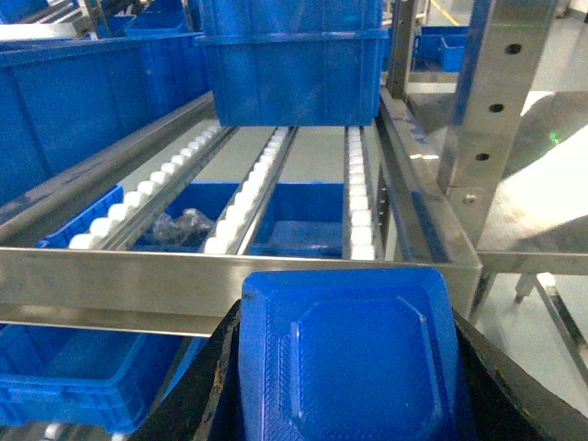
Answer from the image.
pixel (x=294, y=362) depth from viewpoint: 6.8 centimeters
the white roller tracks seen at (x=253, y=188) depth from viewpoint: 50.2 centimeters
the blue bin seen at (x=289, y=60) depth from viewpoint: 67.7 centimeters
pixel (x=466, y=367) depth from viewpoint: 7.5 centimeters
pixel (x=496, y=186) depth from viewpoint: 38.7 centimeters
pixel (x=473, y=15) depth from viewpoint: 31.6 centimeters
